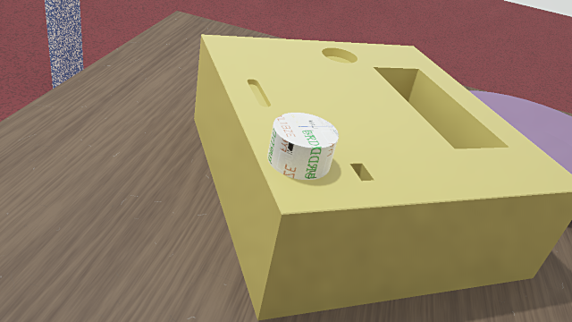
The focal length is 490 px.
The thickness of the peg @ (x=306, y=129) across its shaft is 0.033 meters.
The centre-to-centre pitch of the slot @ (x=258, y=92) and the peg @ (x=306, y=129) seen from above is 0.075 meters.
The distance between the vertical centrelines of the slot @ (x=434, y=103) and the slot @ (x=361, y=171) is 0.120 meters.
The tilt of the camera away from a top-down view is 56°.
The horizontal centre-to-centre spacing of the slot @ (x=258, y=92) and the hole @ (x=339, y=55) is 0.108 meters.
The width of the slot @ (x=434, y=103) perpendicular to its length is 0.043 meters.
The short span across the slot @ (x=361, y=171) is 0.008 meters.
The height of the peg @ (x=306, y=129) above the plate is 0.019 meters.
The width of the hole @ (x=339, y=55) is 0.029 meters.
